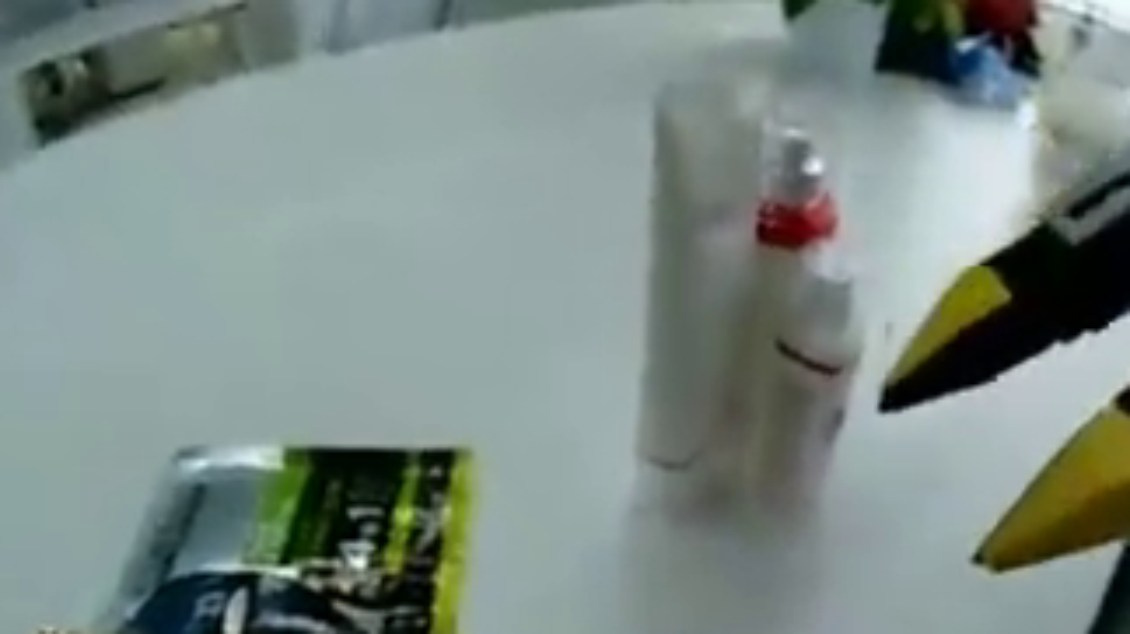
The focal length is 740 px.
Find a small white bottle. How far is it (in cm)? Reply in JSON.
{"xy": [816, 341], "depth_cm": 27.1}
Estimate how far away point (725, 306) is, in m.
0.266
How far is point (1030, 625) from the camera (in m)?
0.277
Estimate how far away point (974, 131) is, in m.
0.843
